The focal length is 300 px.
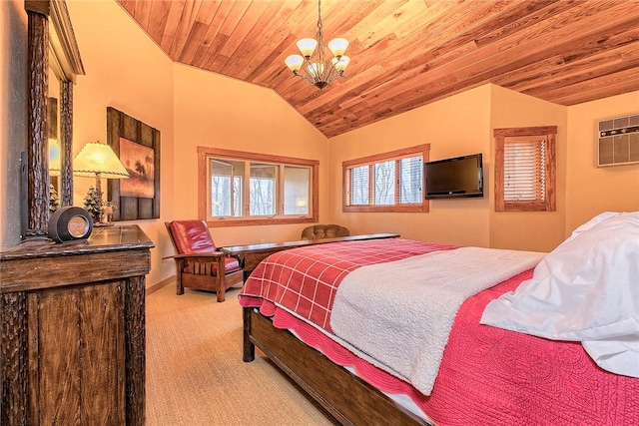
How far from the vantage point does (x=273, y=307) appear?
188 centimetres

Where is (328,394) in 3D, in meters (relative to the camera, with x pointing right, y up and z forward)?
(0.05, -0.91, 1.49)

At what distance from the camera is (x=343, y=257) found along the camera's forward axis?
5.89ft

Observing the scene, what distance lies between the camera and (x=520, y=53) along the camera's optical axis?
11.0 ft

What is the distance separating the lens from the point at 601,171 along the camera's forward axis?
13.0ft

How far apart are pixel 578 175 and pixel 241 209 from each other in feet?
17.2

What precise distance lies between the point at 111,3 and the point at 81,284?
3.66m

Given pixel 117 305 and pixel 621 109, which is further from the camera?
pixel 621 109

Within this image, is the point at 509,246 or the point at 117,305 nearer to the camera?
the point at 117,305

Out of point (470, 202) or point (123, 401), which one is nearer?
point (123, 401)

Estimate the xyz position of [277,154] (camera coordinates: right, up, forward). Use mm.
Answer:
(-830, 1152, 5812)

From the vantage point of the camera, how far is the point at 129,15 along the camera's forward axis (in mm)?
3590

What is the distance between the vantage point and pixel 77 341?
1.09 m

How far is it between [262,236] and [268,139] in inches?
73.9

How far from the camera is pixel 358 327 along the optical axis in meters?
1.29

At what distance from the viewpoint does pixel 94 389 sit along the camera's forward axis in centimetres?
112

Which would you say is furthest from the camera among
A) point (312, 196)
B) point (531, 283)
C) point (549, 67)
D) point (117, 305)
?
point (312, 196)

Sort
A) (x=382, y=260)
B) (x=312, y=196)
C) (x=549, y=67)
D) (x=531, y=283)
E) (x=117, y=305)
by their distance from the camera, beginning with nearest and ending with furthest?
1. (x=531, y=283)
2. (x=117, y=305)
3. (x=382, y=260)
4. (x=549, y=67)
5. (x=312, y=196)

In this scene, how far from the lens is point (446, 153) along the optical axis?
4.33m

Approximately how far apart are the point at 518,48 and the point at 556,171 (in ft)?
5.96

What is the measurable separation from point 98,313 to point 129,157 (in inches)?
118

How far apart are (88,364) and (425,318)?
125 cm

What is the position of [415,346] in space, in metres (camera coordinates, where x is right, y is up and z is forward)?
(0.34, -0.47, 1.05)
